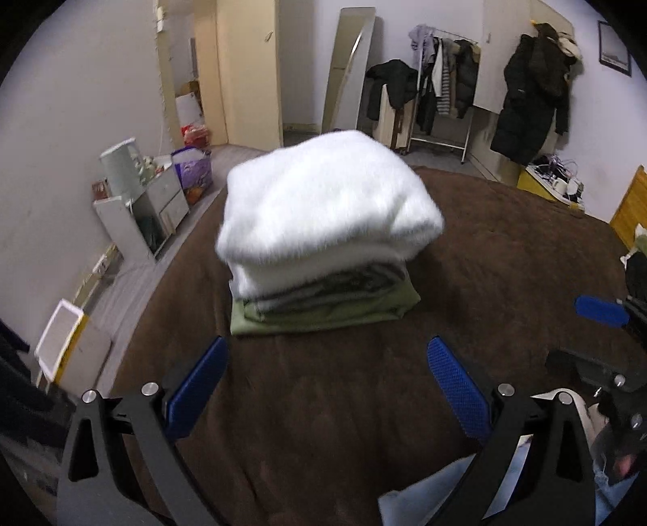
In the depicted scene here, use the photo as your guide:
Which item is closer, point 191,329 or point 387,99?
point 191,329

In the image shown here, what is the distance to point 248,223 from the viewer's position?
24.7cm

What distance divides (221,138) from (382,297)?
2507mm

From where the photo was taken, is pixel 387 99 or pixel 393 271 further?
pixel 387 99

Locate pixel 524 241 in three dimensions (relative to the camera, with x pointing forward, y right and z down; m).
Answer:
(0.500, 0.534, -0.067)

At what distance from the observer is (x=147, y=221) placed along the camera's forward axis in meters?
0.966

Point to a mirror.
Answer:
[347, 68]

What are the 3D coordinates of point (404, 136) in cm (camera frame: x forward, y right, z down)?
(179.1, 67.3, -108.5)

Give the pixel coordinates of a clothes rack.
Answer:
[445, 81]

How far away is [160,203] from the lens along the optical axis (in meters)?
1.020

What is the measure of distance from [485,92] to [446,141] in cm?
84.4

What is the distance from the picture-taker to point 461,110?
145.8cm

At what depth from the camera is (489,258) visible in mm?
457

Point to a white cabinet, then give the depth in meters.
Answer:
(141, 214), 0.933 meters

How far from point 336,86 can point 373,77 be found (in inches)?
12.97

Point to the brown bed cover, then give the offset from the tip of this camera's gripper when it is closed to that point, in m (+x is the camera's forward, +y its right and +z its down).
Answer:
[505, 251], offset (0.343, 0.430, -0.071)

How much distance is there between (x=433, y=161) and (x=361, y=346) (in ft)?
6.746

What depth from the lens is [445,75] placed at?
51.06 inches

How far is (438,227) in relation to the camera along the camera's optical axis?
238 mm

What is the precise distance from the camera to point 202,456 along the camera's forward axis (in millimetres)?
215

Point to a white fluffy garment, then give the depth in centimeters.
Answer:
(323, 202), 26.1 centimeters

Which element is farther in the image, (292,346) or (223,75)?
(223,75)
